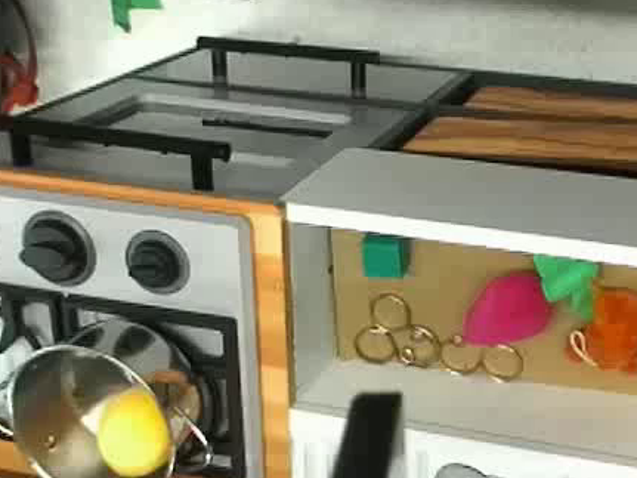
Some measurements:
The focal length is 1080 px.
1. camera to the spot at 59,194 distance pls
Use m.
Roughly 0.852 m
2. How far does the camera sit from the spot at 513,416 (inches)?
Roughly 32.5 in
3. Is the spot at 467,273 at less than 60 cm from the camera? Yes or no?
No
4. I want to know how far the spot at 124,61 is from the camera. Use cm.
Roughly 151.3 cm
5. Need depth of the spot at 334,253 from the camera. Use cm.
Roughly 89.1 cm
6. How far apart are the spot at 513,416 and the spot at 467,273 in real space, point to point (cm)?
Roughly 11.9 cm
